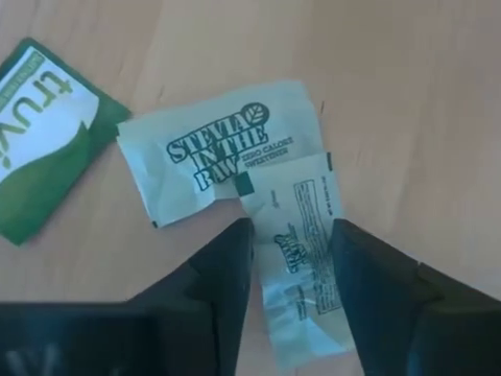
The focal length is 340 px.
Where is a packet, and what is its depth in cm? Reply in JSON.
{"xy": [297, 265], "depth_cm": 11.0}
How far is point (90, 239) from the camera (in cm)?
10.5
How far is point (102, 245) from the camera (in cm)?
10.6
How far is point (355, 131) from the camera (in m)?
0.114
